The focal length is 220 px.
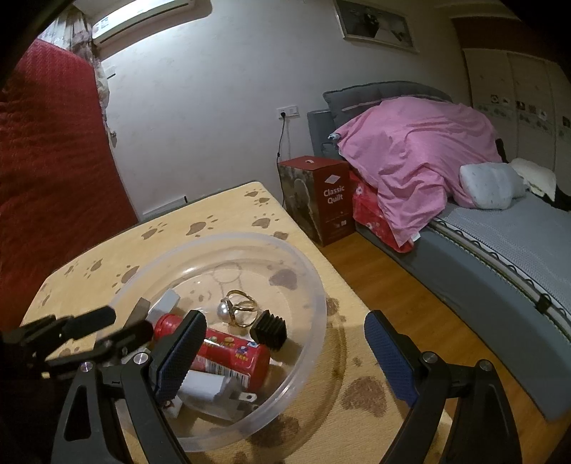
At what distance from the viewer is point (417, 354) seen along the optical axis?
0.229 ft

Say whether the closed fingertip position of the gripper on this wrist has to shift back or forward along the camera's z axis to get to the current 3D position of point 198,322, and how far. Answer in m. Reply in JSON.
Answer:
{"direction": "back", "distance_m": 0.027}

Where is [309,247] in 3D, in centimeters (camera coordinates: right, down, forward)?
(2.7, -0.5, 25.9)

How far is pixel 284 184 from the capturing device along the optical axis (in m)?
1.603

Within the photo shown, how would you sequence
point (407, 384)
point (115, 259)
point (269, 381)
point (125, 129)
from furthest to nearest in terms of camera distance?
point (125, 129), point (115, 259), point (269, 381), point (407, 384)

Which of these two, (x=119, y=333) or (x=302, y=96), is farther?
(x=302, y=96)

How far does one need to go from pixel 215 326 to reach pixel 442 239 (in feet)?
3.249

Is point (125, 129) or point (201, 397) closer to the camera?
point (201, 397)

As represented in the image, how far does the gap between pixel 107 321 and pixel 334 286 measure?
21.7 cm

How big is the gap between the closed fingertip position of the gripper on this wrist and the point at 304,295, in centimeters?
7.1

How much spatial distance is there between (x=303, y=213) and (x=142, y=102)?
149.8 cm

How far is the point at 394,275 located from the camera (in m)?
1.099

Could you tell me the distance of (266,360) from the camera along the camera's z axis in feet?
0.447

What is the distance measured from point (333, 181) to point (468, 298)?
0.987 meters

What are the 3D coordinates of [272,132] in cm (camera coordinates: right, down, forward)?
(-10.9, -91.6, 152.0)

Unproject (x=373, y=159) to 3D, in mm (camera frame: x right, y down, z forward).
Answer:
(483, -514, 1086)

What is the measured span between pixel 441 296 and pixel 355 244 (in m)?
0.663

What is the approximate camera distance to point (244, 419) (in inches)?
3.57

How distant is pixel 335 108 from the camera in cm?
134.7

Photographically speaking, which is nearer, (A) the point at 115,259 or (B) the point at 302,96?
(A) the point at 115,259

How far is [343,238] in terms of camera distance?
1.470 metres

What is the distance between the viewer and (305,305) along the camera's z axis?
19.0 cm

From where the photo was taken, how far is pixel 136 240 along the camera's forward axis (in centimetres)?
38.5

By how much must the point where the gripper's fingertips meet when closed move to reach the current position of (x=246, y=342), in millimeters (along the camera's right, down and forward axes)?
(-28, 24, 7)

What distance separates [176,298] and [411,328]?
0.961 m

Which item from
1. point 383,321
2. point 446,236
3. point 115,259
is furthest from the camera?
point 446,236

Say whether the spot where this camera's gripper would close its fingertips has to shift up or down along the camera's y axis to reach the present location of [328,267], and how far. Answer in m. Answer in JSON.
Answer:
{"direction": "up", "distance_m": 0.020}
